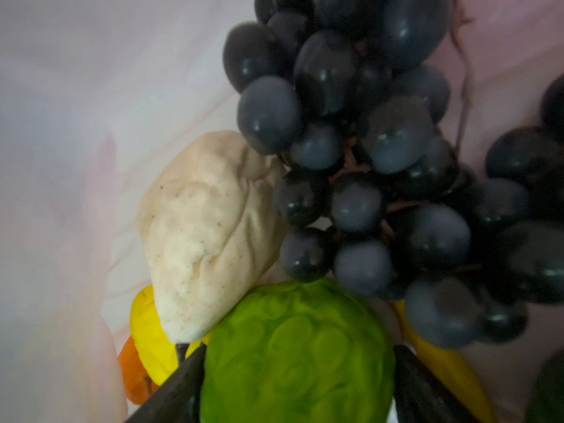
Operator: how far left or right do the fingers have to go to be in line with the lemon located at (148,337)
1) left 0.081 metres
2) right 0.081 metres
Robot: 1
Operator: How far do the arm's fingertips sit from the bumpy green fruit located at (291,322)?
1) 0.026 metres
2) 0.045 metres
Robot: 1
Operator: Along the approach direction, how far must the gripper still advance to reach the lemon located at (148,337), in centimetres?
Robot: 2.2 centimetres
